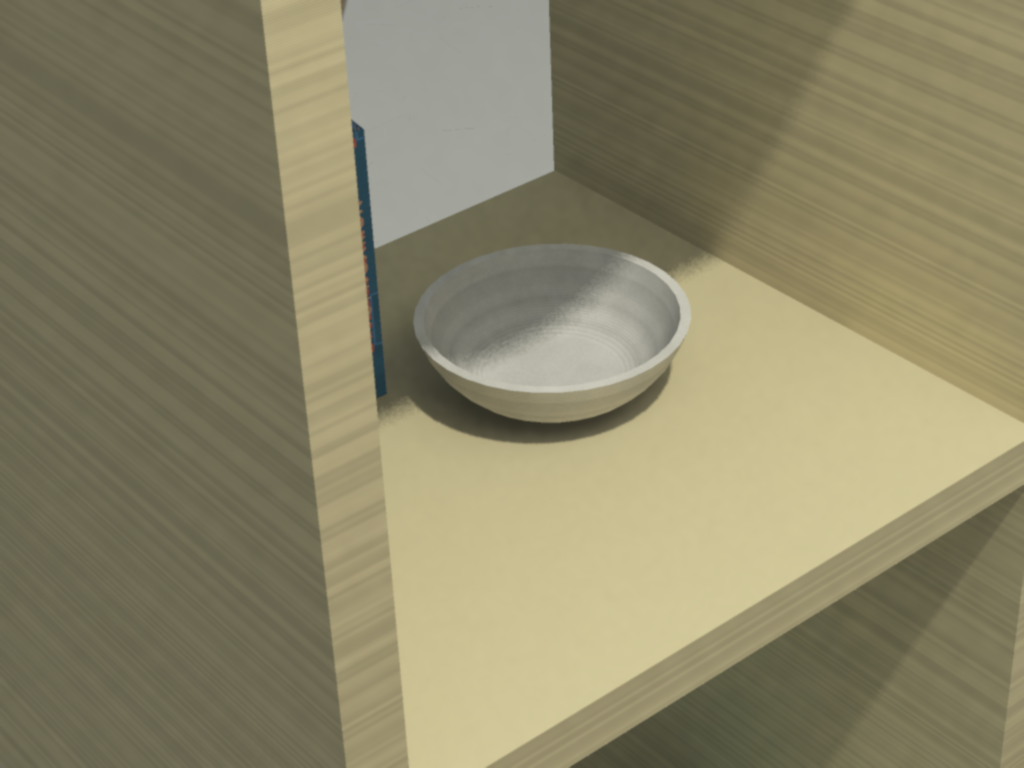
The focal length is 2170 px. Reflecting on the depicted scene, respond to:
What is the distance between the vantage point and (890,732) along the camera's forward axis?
28.45 inches

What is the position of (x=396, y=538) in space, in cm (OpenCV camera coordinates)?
(-3.1, 4.1, 58.2)

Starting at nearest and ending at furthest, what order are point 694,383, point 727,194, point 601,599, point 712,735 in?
point 601,599 → point 694,383 → point 727,194 → point 712,735

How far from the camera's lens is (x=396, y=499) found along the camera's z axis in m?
0.597

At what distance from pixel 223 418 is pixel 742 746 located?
1.292ft

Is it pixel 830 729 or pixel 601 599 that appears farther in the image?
pixel 830 729

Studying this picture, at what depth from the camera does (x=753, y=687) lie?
77.7 centimetres

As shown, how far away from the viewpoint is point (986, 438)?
2.000 feet

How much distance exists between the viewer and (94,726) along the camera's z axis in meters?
0.606

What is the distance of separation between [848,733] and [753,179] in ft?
0.660

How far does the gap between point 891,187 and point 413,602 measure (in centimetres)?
18.5

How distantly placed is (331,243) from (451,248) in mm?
301

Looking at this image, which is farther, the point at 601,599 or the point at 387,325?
the point at 387,325

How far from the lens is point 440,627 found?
552mm

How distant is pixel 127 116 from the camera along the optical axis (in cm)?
43.4

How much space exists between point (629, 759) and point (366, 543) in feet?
1.449

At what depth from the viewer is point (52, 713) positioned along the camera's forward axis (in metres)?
0.633

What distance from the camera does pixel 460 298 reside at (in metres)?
0.648

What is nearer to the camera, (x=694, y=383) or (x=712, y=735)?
(x=694, y=383)

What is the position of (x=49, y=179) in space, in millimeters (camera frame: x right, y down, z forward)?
(-102, -45, 478)

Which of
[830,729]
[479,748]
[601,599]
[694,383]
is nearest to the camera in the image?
[479,748]

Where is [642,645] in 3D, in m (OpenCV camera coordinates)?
(0.033, 0.065, 0.543)

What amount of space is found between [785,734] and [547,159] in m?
0.661
